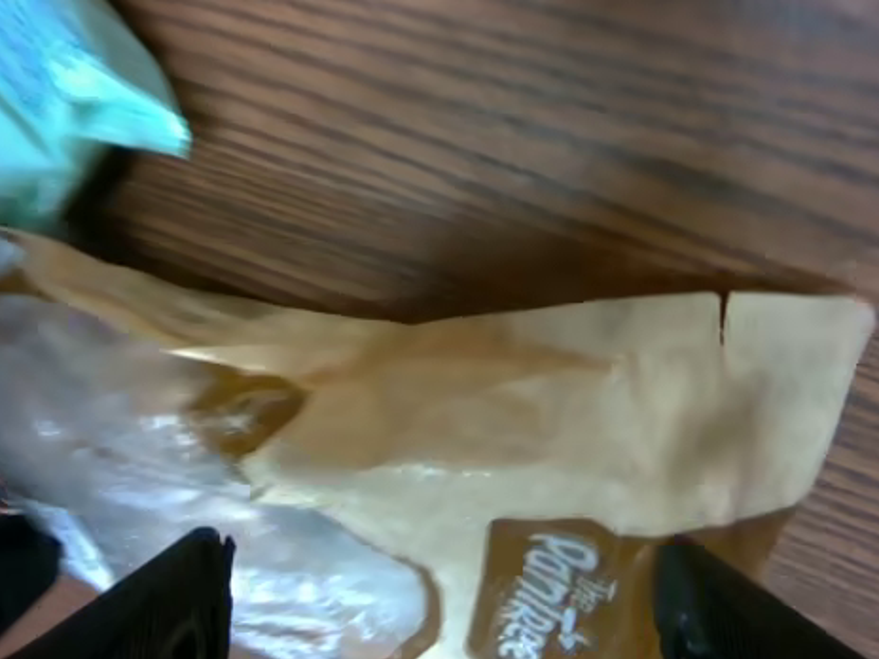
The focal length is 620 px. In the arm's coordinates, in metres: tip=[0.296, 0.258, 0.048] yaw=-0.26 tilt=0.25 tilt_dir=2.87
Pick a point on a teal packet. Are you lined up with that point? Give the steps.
Teal packet: pixel (10, 95)
Where the gripper would land: (498, 442)
Error right in the picture ≈ -0.105 m
Error up in the picture ≈ 0.064 m
Picture right, in the arm's axes = (cos(yaw), sin(yaw)) = (cos(-0.26), sin(-0.26)) = (0.966, -0.257)
Picture up, in the arm's axes = (-sin(yaw), cos(yaw)) = (0.257, 0.966)
Move = error right · picture right + error up · picture up = -0.105 · (0.966, -0.257) + 0.064 · (0.257, 0.966) = (-0.085, 0.089) m
Goal = tip + move = (0.296, 0.258) + (-0.085, 0.089) = (0.211, 0.347) m
Length of the move = √((-0.085)² + 0.089²) = 0.123 m
Lined up (within 0.02 m)? 0.123 ≥ 0.02, so no
